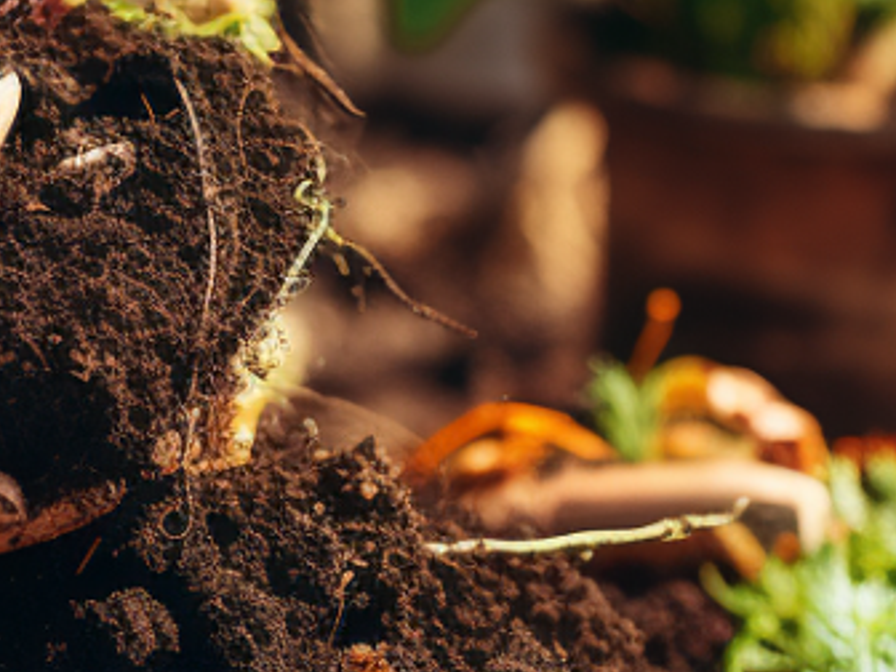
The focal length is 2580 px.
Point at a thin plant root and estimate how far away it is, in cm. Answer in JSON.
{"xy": [593, 537], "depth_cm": 60.7}
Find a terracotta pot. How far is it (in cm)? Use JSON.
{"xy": [884, 236], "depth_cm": 91.1}
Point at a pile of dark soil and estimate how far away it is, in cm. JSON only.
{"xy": [33, 265], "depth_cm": 54.1}
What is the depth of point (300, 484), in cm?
58.7
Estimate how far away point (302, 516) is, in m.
0.578
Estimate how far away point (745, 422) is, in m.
0.708
